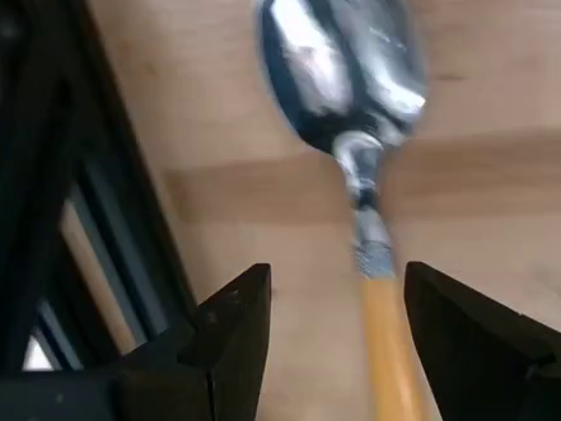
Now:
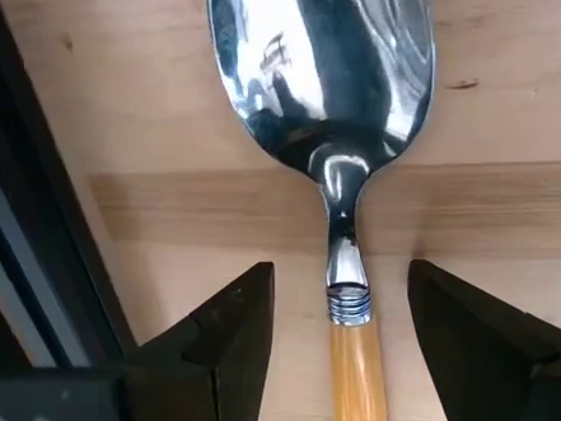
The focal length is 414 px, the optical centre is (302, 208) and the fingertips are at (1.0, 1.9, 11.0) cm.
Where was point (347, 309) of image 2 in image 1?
[375, 266]
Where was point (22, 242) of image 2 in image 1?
[124, 230]
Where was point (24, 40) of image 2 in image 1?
[122, 72]
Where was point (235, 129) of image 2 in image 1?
[278, 123]
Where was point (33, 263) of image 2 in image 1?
[131, 248]
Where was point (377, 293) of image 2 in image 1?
[399, 252]
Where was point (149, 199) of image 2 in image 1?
[209, 186]
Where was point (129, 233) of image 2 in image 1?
[194, 216]
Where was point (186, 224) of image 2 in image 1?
[239, 205]
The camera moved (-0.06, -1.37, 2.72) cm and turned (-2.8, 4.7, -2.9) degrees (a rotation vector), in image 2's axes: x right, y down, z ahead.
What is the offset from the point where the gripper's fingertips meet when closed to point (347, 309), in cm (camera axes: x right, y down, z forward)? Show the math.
Same point in image 1: (375, 266)
Lens distortion: small
With the camera's turn undone = (375, 266) rotated by (2.8, -4.7, 2.9) degrees = (338, 248)
Parallax in y = 248 - 309 = -61 px
Pixels from centre = 248 - 208 = 40 px
Depth = (focal length * move down - pixels from centre * move ahead) / parallax = (414 * (-1.37) - 40 * 2.72) / (-61) = (-567.18 - 108.8) / (-61) = -675.98 / (-61) = 11.1 cm
Right of the camera = (x - centre x) * depth / focal length = (347 - 302) * 11.1 / 414 = 1.2 cm
Down from the camera = (y - centre y) * depth / focal length = (309 - 208) * 11.1 / 414 = 2.7 cm
Offset = (right, down, depth) - fingertips = (1.2, 2.7, 11.1) - (1.0, 1.9, 11.0) = (0.2, 0.8, 0.1) cm
Between the fingers? yes
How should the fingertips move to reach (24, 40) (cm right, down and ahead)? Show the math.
Same point in image 1: (122, 72)
Lens distortion: small
With the camera's turn undone = (122, 72) rotated by (2.8, -4.7, 2.9) degrees = (84, 33)
Parallax in x = 84 - 24 = 60 px
Pixels from centre = 84 - 302 = -218 px
Depth = (focal length * move right - pixels from centre * move ahead) / parallax = (414 * (-0.06) - (-218) * 2.72) / 60 = (-24.84 - (-592.96)) / 60 = 568.12 / 60 = 9.5 cm
Right of the camera: about -6.5 cm
Down from the camera: about -3.9 cm
Offset = (right, down, depth) - fingertips = (-6.5, -3.9, 9.5) - (1.0, 1.9, 11.0) = (-7.5, -5.8, -1.5) cm
Between the fingers? no
